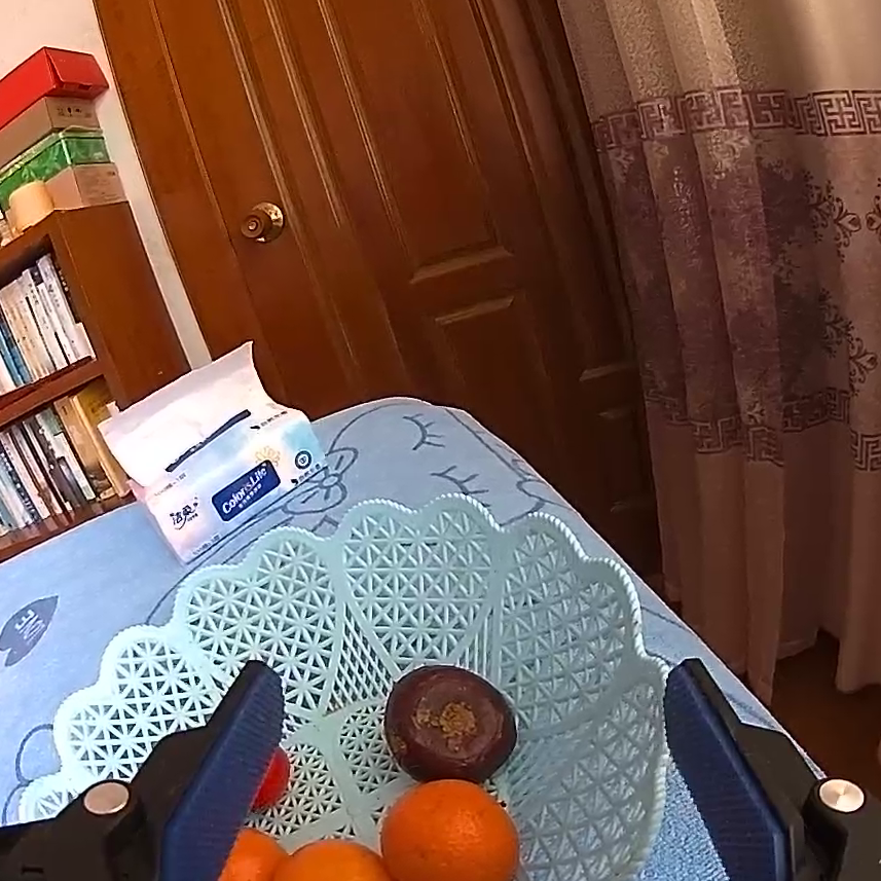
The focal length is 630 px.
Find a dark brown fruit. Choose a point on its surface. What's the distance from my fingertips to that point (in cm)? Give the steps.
Where the fingertips would meet: pixel (473, 681), depth ≈ 12.9 cm
Dark brown fruit: pixel (449, 726), depth ≈ 18.9 cm
Forward = object depth - fingertip depth = 18.9 - 12.9 = 6.0 cm
Right of the fingertips ≈ -0.7 cm
Down from the fingertips ≈ 3.2 cm
Total distance = √(forward² + right² + down²) = √(6.0² + (-0.7)² + 3.2²) = 6.8 cm
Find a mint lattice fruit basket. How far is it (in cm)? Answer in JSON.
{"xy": [398, 592], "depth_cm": 25.2}
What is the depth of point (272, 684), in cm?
11.2
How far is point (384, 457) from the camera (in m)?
0.425
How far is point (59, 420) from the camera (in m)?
1.020
